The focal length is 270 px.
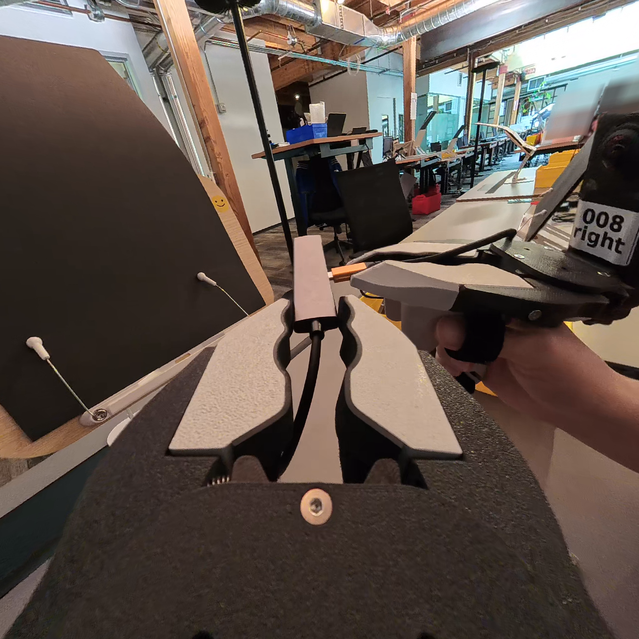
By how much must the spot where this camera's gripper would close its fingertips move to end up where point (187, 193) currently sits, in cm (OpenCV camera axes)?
(-18.0, -16.4, 22.4)

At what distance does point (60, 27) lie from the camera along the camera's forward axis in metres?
2.55

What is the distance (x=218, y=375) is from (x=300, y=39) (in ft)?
21.54

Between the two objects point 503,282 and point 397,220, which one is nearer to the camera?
point 503,282

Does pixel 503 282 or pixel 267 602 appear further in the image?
pixel 503 282

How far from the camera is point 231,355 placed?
0.295 ft

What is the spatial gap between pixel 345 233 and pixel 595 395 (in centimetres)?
410.8

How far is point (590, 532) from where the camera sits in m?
0.24

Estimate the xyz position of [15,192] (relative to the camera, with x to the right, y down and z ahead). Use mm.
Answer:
(-300, -126, 265)

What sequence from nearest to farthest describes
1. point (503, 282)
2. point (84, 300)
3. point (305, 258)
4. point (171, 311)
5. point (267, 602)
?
point (267, 602), point (503, 282), point (305, 258), point (84, 300), point (171, 311)

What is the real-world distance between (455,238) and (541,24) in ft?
20.69

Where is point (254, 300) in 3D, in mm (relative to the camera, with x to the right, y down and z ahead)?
(-99, -29, 411)

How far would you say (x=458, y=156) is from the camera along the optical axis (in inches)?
186.93

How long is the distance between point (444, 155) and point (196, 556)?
5690 mm

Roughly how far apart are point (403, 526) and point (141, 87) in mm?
4601

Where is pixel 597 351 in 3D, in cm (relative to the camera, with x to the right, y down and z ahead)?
(43.6, 5.0, 42.0)

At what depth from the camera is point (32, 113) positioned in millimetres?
294

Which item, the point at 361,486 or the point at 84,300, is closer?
the point at 361,486

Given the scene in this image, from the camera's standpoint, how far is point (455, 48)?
463.9 cm

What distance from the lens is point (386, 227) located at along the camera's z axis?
152.6cm

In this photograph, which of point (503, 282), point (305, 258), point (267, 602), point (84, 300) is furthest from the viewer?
point (84, 300)

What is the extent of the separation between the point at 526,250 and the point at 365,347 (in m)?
0.15

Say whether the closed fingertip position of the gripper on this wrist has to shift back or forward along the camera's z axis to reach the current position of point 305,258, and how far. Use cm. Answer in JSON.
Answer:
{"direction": "forward", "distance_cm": 2.6}

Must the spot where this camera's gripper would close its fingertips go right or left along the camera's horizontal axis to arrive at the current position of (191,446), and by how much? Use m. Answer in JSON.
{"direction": "left", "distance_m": 0.029}

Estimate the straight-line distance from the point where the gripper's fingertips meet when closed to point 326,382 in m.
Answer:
0.33

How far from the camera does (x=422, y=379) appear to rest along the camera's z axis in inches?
3.24

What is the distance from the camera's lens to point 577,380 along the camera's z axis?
0.515 feet
